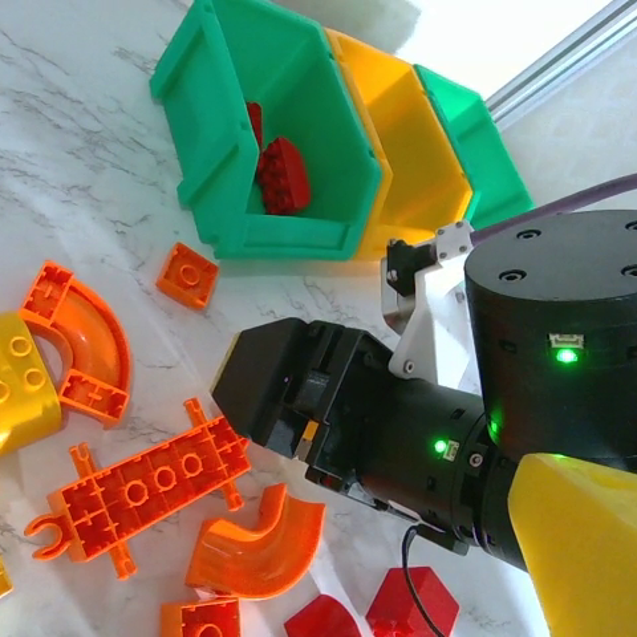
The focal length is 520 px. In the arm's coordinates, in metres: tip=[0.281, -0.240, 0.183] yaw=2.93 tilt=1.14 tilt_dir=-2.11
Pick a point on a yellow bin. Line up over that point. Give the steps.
Yellow bin: at (425, 189)
Spot straight below the gripper: (16, 547)
Error right in the image ≈ 0.266 m
Error up in the image ≈ 0.307 m
Image right, in the arm's axes = (cos(yaw), sin(yaw)) = (cos(2.93), sin(2.93)) = (-0.978, 0.210)
Image up, in the arm's axes = (-sin(yaw), cos(yaw)) = (-0.210, -0.978)
Move = error right × image right + error up × image up = 0.266 × (-0.978, 0.210) + 0.307 × (-0.210, -0.978) = (-0.325, -0.244) m
Goal = tip + move = (0.281, -0.240) + (-0.325, -0.244) = (-0.044, -0.484) m
Distance to move = √((-0.325)² + (-0.244)²) = 0.406 m
Lined up already (within 0.02 m)? 0.406 ≥ 0.02, so no
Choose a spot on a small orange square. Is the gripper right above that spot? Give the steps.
Small orange square: at (189, 275)
Spot straight below the gripper: (16, 547)
Error right in the image ≈ 0.063 m
Error up in the image ≈ 0.158 m
Image right, in the arm's axes = (cos(yaw), sin(yaw)) = (cos(2.93), sin(2.93)) = (-0.978, 0.210)
Image up, in the arm's axes = (-sin(yaw), cos(yaw)) = (-0.210, -0.978)
Move = error right × image right + error up × image up = 0.063 × (-0.978, 0.210) + 0.158 × (-0.210, -0.978) = (-0.095, -0.141) m
Goal = tip + move = (0.281, -0.240) + (-0.095, -0.141) = (0.186, -0.381) m
Distance to move = √((-0.095)² + (-0.141)²) = 0.170 m
Lined up (within 0.02 m)? 0.170 ≥ 0.02, so no
